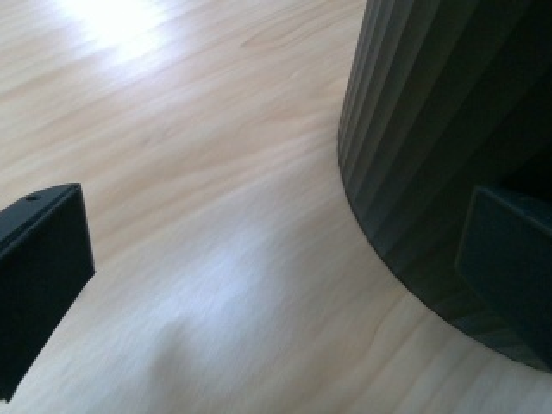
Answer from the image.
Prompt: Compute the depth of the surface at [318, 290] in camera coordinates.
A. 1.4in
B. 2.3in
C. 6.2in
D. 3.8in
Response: C

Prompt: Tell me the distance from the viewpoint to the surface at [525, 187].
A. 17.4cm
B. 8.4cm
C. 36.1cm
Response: B

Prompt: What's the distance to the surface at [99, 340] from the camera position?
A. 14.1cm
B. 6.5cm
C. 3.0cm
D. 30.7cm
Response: A

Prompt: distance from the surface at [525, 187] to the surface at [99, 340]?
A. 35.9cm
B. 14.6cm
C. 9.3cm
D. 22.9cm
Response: B

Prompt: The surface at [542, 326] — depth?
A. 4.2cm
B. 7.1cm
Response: B

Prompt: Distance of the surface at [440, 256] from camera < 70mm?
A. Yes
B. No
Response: B

